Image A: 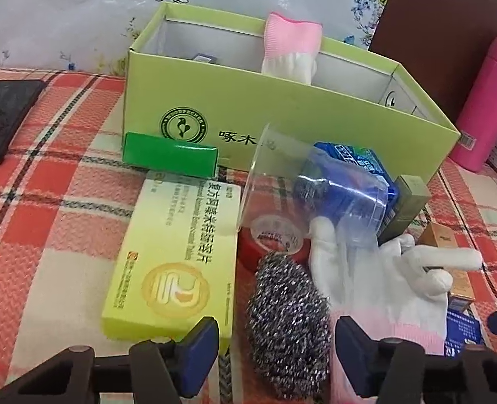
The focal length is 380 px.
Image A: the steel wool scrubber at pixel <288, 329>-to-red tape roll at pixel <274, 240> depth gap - 0.06 metres
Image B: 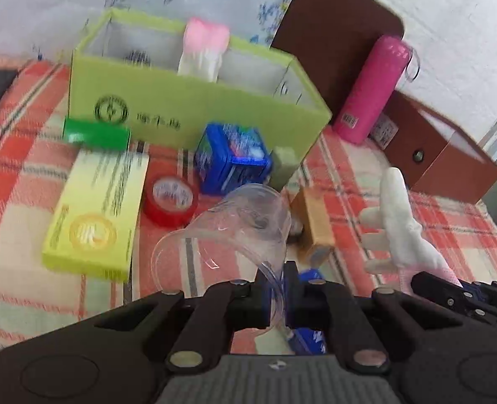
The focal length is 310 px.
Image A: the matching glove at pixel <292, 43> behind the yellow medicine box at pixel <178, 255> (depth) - 0.15 metres
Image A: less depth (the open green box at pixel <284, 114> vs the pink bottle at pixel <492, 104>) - The open green box
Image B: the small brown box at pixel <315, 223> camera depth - 0.29 metres
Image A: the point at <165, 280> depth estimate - 0.19 metres
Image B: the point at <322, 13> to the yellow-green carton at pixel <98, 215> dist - 0.41 metres
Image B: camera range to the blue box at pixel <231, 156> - 0.27 metres
